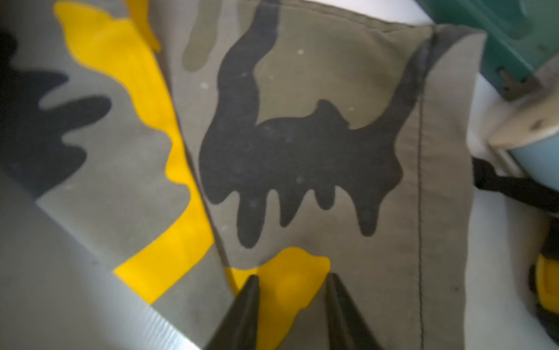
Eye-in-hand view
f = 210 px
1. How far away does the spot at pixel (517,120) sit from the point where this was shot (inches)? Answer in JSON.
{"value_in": 3.9}
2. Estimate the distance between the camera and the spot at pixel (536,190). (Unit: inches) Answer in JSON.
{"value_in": 3.7}
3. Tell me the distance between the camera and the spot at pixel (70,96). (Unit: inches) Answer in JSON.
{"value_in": 4.2}
